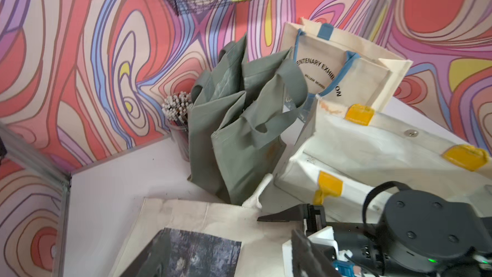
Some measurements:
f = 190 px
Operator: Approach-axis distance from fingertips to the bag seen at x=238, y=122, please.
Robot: About 19.9 cm.
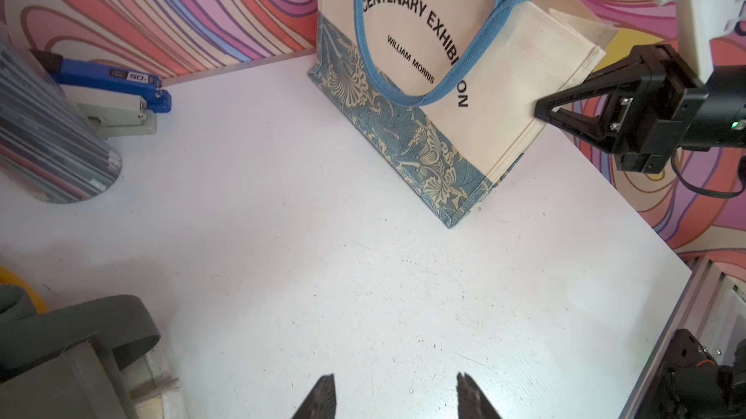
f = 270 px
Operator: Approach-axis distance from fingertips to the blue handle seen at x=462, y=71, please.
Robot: About 25.7 cm.
